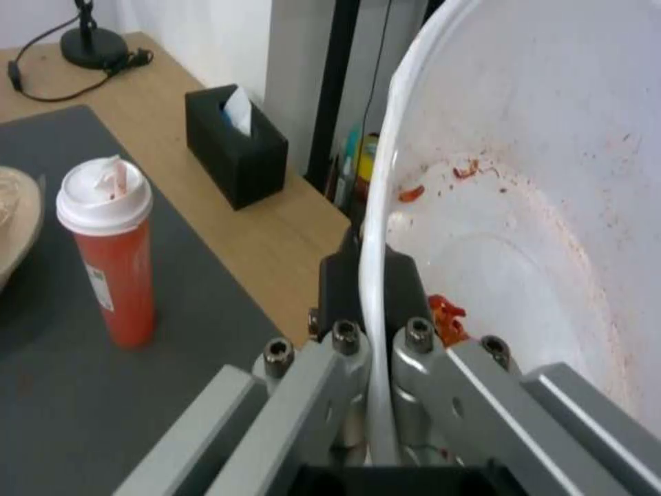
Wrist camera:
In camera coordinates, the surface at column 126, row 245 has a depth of 37 cm.
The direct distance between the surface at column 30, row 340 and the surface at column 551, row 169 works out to 60 cm.
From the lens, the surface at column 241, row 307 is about 55 cm away.
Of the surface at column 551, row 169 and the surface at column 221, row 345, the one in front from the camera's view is the surface at column 551, row 169.
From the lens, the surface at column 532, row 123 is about 18 cm away.
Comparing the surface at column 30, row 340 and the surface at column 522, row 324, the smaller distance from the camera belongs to the surface at column 522, row 324.
